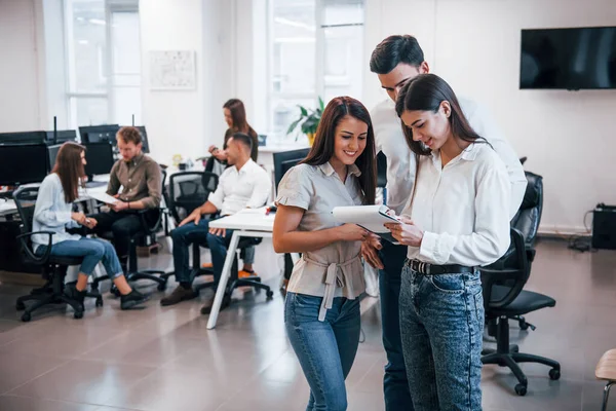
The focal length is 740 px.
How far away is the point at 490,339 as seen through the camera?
4.71 metres

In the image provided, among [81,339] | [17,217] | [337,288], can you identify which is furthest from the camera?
[17,217]

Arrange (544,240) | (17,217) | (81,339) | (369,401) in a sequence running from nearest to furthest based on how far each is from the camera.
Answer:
1. (369,401)
2. (81,339)
3. (17,217)
4. (544,240)

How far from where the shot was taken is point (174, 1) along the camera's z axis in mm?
8898

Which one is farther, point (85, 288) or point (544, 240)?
point (544, 240)

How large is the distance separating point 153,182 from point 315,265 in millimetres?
3950

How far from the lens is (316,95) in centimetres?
960

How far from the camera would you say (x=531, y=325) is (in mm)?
4824

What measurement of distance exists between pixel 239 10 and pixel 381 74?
23.4 ft

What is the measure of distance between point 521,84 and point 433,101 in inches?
248

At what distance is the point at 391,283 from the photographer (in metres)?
2.63

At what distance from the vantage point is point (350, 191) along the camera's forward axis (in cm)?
254

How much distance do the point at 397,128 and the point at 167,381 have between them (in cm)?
210

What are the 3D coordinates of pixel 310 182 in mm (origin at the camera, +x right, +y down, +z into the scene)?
(8, -76, 2447)

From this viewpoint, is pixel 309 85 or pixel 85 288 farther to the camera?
pixel 309 85

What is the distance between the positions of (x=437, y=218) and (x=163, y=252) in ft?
18.6

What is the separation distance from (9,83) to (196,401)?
27.1ft

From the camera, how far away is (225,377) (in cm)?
406

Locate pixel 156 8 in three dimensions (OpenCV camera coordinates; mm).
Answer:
(-1828, -2373, 8969)

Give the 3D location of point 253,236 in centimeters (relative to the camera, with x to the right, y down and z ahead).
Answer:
(-40, 23, 541)

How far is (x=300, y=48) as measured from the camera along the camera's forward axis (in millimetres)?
9695

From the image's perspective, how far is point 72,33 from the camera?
1080 centimetres
